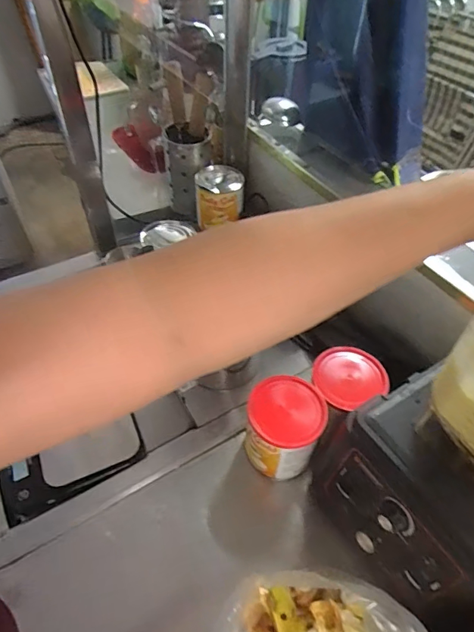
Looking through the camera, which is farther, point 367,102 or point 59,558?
point 367,102

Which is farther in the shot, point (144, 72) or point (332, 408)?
point (144, 72)

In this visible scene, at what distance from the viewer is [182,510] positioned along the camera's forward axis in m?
0.58

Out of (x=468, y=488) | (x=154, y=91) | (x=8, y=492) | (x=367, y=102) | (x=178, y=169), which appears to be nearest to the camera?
(x=468, y=488)

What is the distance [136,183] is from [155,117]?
12.01 inches

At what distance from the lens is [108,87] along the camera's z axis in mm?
1516

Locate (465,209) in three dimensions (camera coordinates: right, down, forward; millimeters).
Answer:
(126, -59, 235)

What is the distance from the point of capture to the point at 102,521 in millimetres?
570

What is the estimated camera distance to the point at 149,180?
1.14 m

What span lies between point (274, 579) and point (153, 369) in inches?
14.23

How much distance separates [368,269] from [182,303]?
0.339ft

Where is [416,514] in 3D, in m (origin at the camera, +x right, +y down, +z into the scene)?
(0.177, 0.196, 0.422)

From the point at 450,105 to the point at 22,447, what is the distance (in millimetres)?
2626

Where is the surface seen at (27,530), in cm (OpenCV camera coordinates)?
(-27.7, 28.4, 56.8)

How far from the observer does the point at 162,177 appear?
112.2cm

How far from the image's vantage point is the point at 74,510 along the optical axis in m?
0.58

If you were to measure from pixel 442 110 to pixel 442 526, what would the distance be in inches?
95.58

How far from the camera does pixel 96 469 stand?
0.59 metres

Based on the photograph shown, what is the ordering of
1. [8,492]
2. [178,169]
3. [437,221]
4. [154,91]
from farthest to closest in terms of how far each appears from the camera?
[154,91], [178,169], [8,492], [437,221]

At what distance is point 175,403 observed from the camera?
2.279ft

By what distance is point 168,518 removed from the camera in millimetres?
572

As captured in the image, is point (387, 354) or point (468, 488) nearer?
point (468, 488)

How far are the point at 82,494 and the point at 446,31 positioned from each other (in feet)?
9.10
